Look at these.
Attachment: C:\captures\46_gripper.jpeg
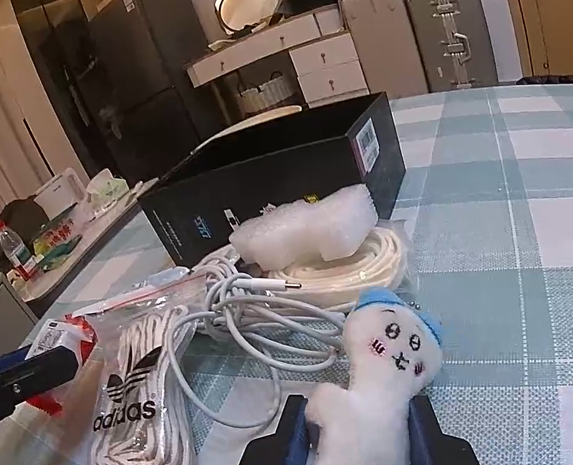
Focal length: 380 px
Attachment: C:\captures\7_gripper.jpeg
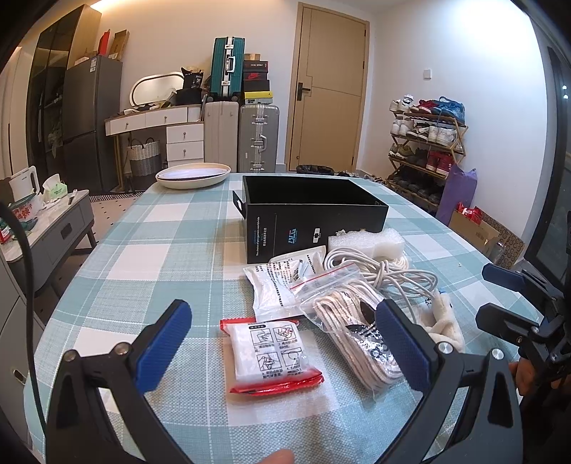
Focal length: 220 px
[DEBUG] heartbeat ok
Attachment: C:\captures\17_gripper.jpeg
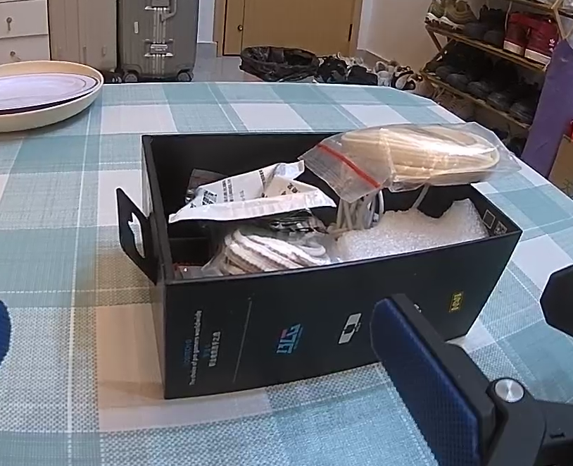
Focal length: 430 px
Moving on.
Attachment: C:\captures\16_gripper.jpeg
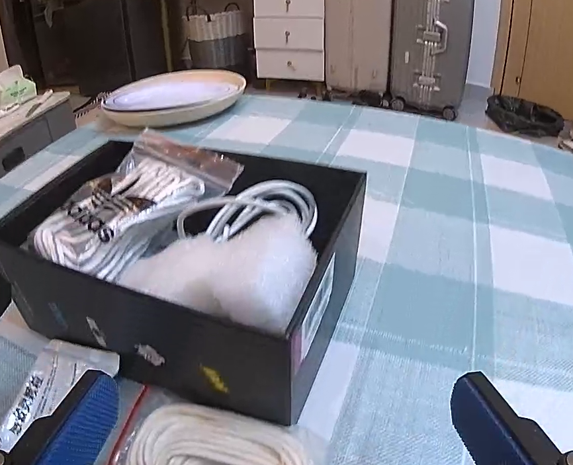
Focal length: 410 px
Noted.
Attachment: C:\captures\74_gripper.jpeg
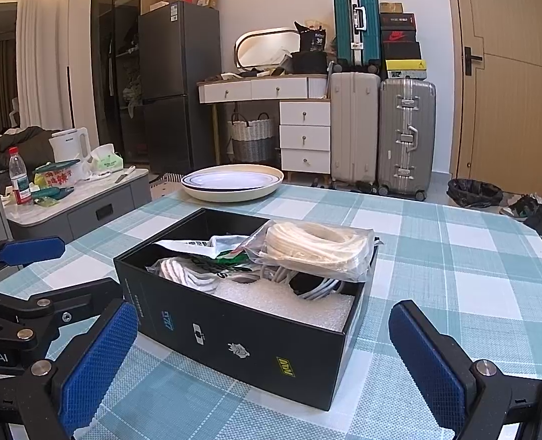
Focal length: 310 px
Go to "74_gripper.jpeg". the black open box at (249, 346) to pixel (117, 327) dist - 10.6 cm.
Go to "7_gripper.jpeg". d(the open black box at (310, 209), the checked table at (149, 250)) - 21.4 cm.
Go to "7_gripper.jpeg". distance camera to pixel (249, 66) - 159.7 cm.
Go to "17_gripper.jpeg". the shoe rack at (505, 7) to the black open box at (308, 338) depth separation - 120.2 cm.
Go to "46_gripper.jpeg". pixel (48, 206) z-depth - 130.2 cm.
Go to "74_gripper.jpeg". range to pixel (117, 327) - 8.3 cm.
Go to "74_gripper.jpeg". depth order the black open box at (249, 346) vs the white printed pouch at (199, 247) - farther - The white printed pouch.
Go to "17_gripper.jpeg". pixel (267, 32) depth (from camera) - 233.6 cm.
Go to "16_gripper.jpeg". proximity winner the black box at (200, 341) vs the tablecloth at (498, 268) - The black box.
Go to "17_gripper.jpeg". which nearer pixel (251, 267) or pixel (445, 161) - Pixel (251, 267).
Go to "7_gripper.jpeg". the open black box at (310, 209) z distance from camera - 23.6 cm.
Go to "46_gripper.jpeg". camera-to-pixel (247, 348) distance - 15.7 cm.
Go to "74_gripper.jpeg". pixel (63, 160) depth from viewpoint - 116.4 cm.
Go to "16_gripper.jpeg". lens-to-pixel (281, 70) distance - 189.2 cm.
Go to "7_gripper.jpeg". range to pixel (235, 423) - 9.8 cm.
